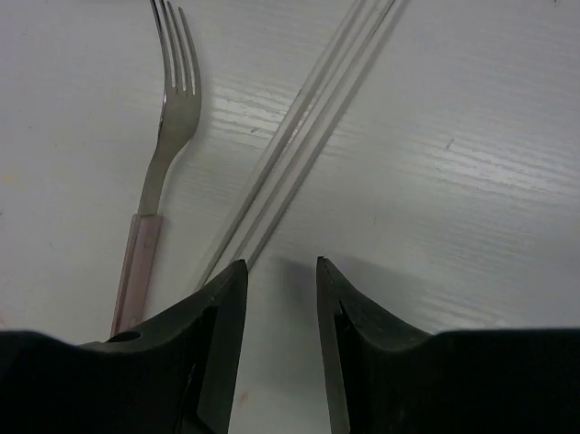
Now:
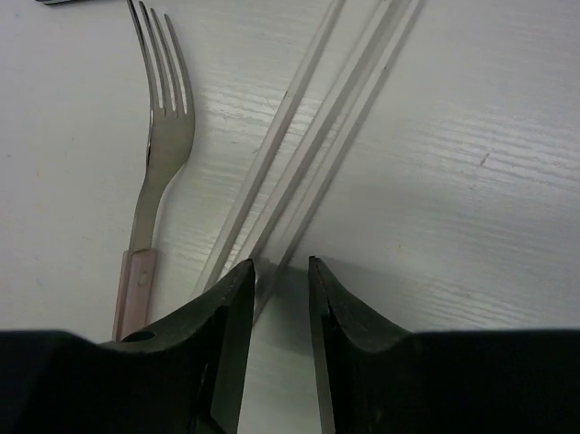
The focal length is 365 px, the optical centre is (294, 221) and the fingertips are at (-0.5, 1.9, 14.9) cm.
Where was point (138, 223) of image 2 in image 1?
[147, 189]
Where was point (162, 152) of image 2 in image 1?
[172, 126]
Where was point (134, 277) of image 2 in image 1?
[141, 238]
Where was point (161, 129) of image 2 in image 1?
[172, 106]
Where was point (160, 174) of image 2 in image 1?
[169, 146]
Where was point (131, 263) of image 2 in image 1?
[139, 225]
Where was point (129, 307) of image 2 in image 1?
[134, 268]
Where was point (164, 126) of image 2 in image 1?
[175, 103]
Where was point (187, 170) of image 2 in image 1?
[192, 147]
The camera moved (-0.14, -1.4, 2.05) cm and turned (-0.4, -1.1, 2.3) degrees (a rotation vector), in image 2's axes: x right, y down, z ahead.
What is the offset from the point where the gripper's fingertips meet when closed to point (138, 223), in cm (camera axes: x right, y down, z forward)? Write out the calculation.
In image 1: (147, 189)
Lens distortion: small
With the camera's turn undone = (147, 189) rotated by (0.4, 1.1, -2.3) degrees = (154, 192)
Shift in y = 192 - 223 = -31 px
Pixels from centre = 192 - 221 = -29 px
Depth = (focal length · move down - pixels from centre · move ahead) / shift = (365 · (-1.4) - (-29) · 2.05) / (-31) = (-511 - (-59.45)) / (-31) = -451.55 / (-31) = 14.6 cm
Right of the camera = (x - centre x) · depth / focal length = (138 - 294) · 14.6 / 365 = -6.2 cm
Down from the camera = (y - centre y) · depth / focal length = (223 - 221) · 14.6 / 365 = 0.1 cm
Offset = (right, down, depth) - fingertips = (-6.2, 0.1, 14.6) - (-0.5, 1.9, 14.9) = (-5.7, -1.8, -0.3) cm
Between the fingers? no
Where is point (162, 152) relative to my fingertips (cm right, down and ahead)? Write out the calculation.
In image 1: (172, 126)
Lens distortion: small
With the camera's turn undone = (172, 126) rotated by (0.4, 1.1, -2.3) degrees = (176, 129)
Shift in y = 129 - 152 = -23 px
Pixels from centre = 129 - 221 = -92 px
Depth = (focal length · move down - pixels from centre · move ahead) / shift = (365 · (-1.4) - (-92) · 2.05) / (-23) = (-511 - (-188.6)) / (-23) = -322.4 / (-23) = 14.0 cm
Right of the camera = (x - centre x) · depth / focal length = (162 - 294) · 14.0 / 365 = -5.1 cm
Down from the camera = (y - centre y) · depth / focal length = (152 - 221) · 14.0 / 365 = -2.6 cm
Offset = (right, down, depth) - fingertips = (-5.1, -2.6, 14.0) - (-0.5, 1.9, 14.9) = (-4.6, -4.5, -0.9) cm
Between the fingers? no
